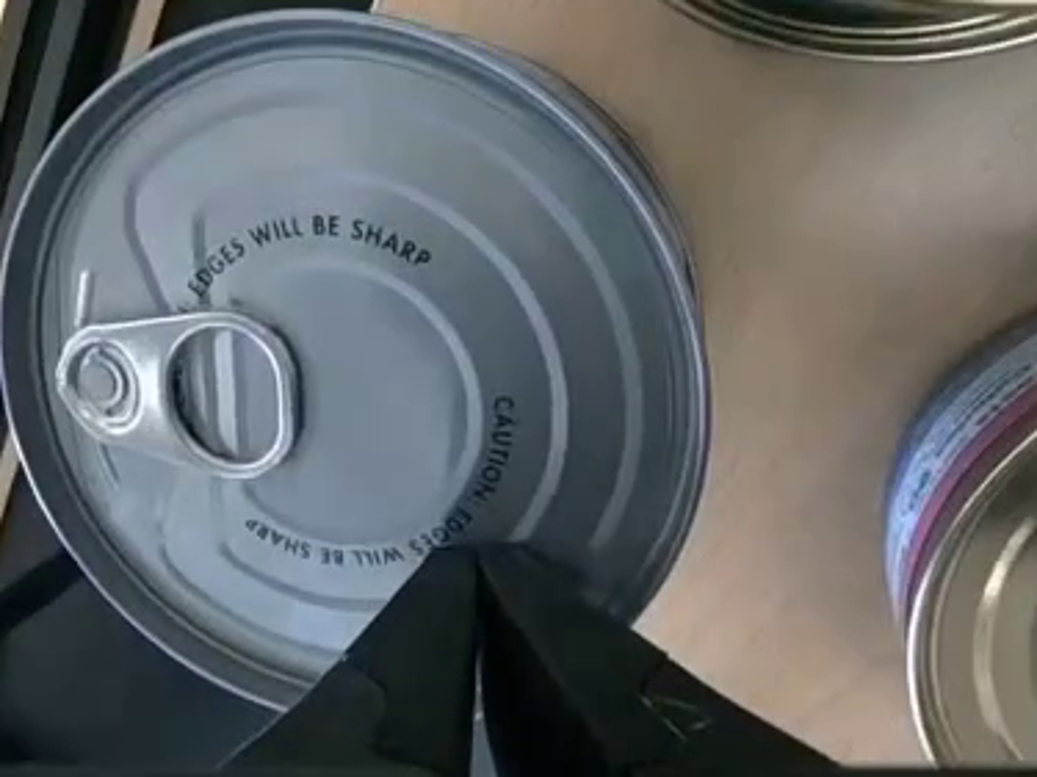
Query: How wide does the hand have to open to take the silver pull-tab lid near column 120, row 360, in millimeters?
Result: 19 millimeters
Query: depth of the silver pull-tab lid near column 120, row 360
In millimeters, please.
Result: 112 millimeters
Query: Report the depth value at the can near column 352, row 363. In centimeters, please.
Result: 10.6 centimeters
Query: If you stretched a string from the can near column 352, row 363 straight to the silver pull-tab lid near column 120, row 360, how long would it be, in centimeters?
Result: 3.0 centimeters
